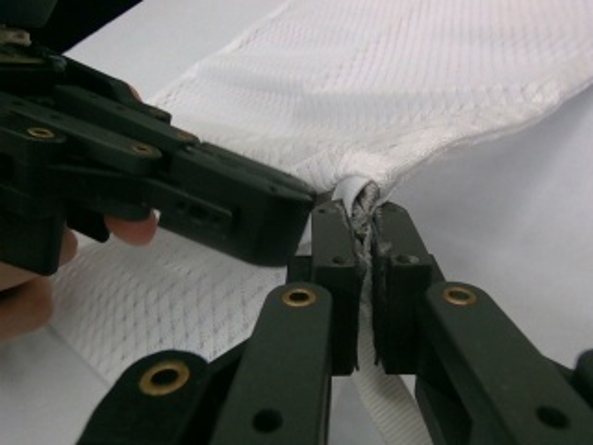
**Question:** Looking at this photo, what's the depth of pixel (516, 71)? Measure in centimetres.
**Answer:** 20.3 centimetres

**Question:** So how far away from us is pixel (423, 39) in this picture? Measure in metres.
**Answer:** 0.257 metres

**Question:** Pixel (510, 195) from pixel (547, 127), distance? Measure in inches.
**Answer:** 1.7 inches

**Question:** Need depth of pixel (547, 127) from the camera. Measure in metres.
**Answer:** 0.171 metres

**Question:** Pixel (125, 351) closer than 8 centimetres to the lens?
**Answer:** no

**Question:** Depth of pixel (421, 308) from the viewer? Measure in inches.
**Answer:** 2.8 inches

